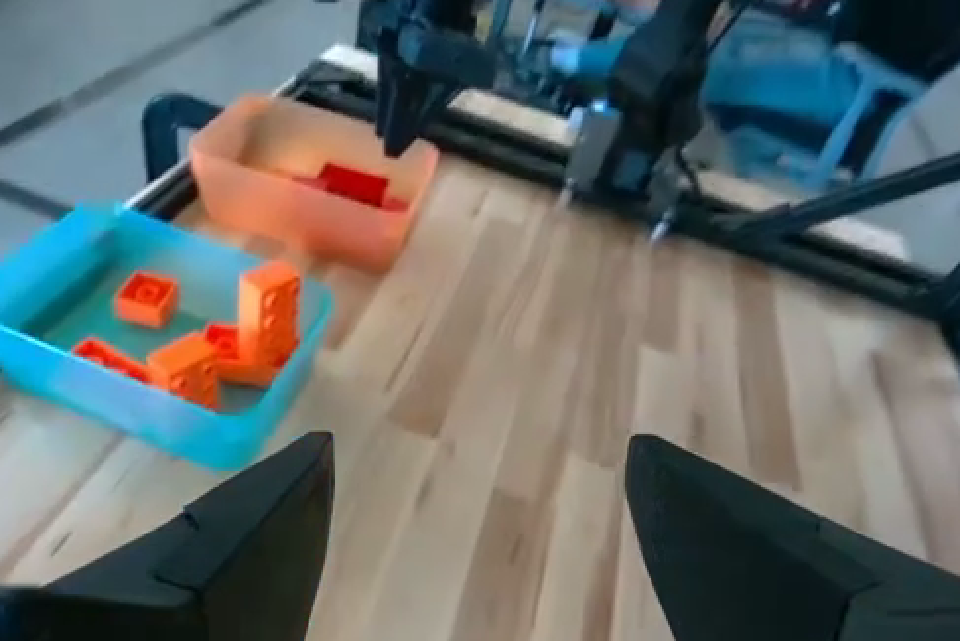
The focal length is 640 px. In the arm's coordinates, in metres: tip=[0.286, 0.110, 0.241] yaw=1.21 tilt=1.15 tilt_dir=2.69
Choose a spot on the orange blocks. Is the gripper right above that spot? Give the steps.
Orange blocks: pixel (204, 350)
Where the gripper would land: below the image
Gap right in the image ≈ -0.109 m
Gap up in the image ≈ 0.196 m
Image right, in the arm's axes = (cos(yaw), sin(yaw)) = (cos(1.21), sin(1.21)) = (0.353, 0.936)
Image up, in the arm's axes = (-sin(yaw), cos(yaw)) = (-0.936, 0.353)
Move = gap right * image right + gap up * image up = -0.109 * (0.353, 0.936) + 0.196 * (-0.936, 0.353) = (-0.222, -0.033) m
Goal = tip + move = (0.286, 0.110) + (-0.222, -0.033) = (0.064, 0.077) m
Length of the move = sqrt((-0.222)^2 + (-0.033)^2) = 0.224 m
Lined up (within 0.02 m)? 0.224 >= 0.02, so no
